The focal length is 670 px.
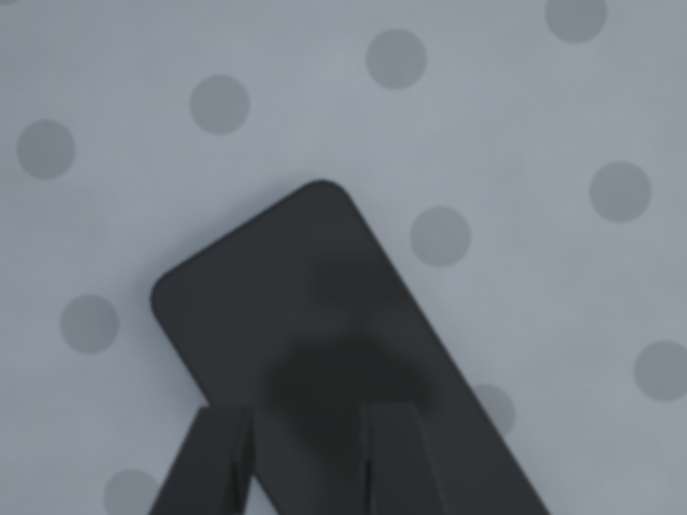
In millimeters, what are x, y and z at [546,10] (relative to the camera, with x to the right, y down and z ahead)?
(65, -79, 219)

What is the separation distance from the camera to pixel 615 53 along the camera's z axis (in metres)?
0.22

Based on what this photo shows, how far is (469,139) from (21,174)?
146 millimetres

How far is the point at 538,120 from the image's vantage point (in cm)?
21.8

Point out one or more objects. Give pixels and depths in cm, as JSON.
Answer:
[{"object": "phone", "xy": [307, 368], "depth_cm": 20.8}]

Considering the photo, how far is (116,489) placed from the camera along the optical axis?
0.22m

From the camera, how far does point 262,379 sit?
0.21 m

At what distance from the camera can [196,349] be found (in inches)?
8.24

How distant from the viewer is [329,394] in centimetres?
20.8

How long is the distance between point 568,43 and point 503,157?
4.2cm

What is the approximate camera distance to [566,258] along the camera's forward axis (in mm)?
216

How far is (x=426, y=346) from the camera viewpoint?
0.21 meters

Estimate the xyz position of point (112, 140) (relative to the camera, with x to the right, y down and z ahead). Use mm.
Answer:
(-75, -38, 221)
